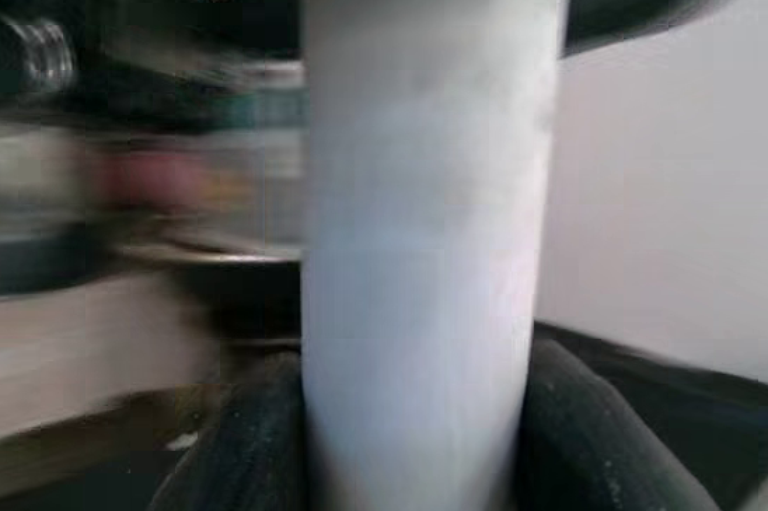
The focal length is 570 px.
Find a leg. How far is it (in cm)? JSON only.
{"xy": [419, 261], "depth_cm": 6.6}
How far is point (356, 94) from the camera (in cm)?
6.4
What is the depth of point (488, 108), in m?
0.063
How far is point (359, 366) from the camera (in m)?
0.071
